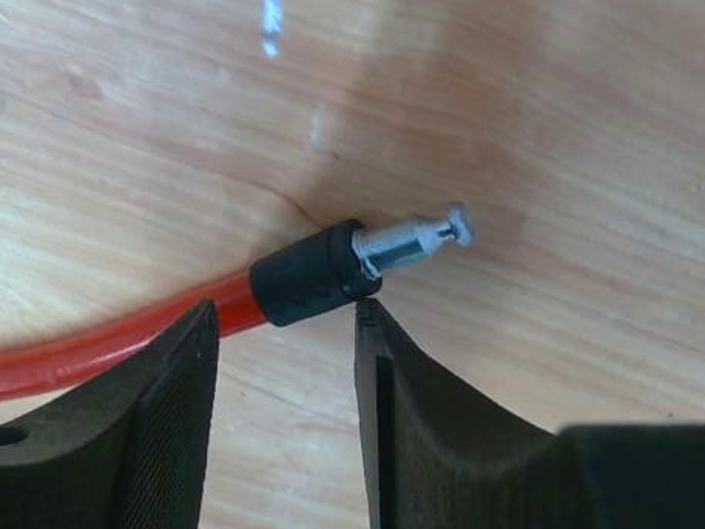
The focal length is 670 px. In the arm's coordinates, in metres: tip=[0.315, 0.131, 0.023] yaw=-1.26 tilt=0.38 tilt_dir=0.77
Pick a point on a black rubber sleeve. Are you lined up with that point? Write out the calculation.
Black rubber sleeve: pixel (309, 278)
Spot straight below the gripper: (290, 309)
Error right in the image ~ 0.004 m
Error up in the image ~ 0.009 m
Image right, in the arm's axes = (cos(yaw), sin(yaw)) = (cos(-1.26), sin(-1.26)) = (0.306, -0.952)
Image up, in the arm's axes = (-sin(yaw), cos(yaw)) = (0.952, 0.306)
Move = error right * image right + error up * image up = 0.004 * (0.306, -0.952) + 0.009 * (0.952, 0.306) = (0.010, -0.001) m
Target = tip + move = (0.315, 0.131) + (0.010, -0.001) = (0.325, 0.130) m
Length of the move = sqrt(0.010**2 + (-0.001)**2) = 0.010 m
Lined up (within 0.02 m)? 0.010 < 0.02, so yes
